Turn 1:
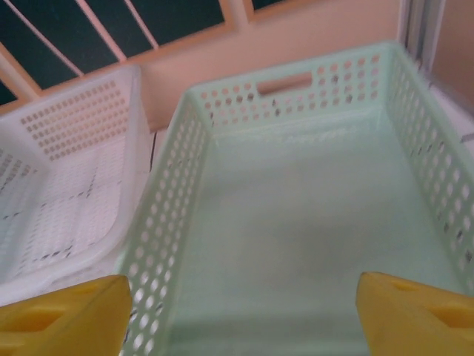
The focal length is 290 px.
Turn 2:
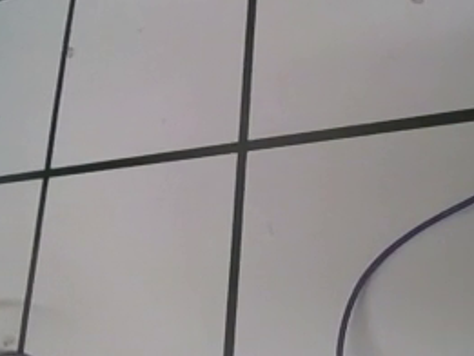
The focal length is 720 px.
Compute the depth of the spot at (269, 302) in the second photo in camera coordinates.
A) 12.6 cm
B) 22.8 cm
B) 22.8 cm

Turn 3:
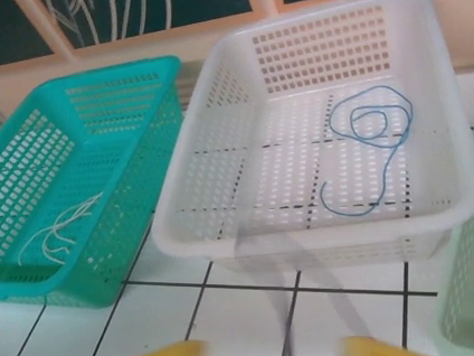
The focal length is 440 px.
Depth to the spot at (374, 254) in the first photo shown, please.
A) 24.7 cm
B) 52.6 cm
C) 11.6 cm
A) 24.7 cm

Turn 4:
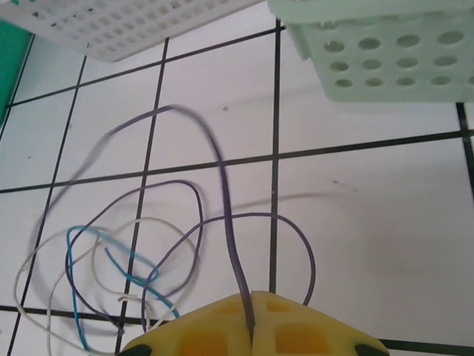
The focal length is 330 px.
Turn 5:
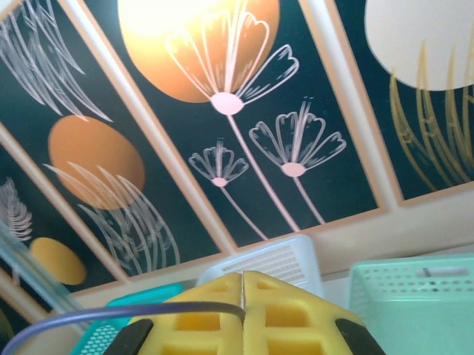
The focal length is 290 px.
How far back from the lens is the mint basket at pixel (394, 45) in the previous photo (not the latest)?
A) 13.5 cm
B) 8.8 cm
A) 13.5 cm

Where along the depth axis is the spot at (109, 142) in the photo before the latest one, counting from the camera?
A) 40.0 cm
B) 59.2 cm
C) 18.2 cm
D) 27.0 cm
D) 27.0 cm

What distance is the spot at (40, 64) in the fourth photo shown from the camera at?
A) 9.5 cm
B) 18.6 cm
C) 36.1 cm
C) 36.1 cm

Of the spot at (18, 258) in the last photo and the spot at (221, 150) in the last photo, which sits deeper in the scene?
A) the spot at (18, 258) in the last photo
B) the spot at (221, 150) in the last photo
A) the spot at (18, 258) in the last photo

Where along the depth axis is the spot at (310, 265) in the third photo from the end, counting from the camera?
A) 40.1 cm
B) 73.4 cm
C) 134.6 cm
A) 40.1 cm

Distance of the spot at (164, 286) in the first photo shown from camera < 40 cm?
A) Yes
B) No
A) Yes

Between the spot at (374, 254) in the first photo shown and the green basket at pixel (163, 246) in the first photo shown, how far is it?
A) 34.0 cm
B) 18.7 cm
B) 18.7 cm

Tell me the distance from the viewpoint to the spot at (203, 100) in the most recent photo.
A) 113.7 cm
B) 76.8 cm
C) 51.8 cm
C) 51.8 cm

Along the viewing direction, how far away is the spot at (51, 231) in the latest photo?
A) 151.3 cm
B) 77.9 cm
B) 77.9 cm

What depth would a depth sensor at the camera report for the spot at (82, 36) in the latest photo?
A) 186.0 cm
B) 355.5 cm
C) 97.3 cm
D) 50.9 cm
D) 50.9 cm

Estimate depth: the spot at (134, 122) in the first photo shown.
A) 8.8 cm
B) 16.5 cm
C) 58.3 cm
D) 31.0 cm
D) 31.0 cm

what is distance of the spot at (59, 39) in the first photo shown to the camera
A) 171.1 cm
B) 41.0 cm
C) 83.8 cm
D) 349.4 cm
B) 41.0 cm

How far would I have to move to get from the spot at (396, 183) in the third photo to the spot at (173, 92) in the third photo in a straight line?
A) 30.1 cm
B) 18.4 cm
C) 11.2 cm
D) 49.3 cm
A) 30.1 cm

